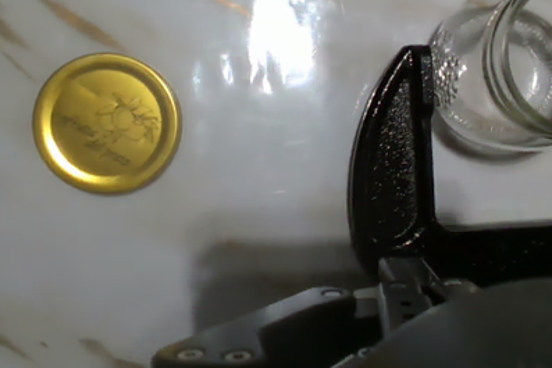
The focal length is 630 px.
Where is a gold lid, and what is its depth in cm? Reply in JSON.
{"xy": [109, 113], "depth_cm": 31.6}
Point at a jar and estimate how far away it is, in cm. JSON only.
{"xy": [547, 47], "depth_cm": 34.1}
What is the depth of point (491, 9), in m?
0.34
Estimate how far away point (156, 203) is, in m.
0.33
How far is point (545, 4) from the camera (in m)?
0.33
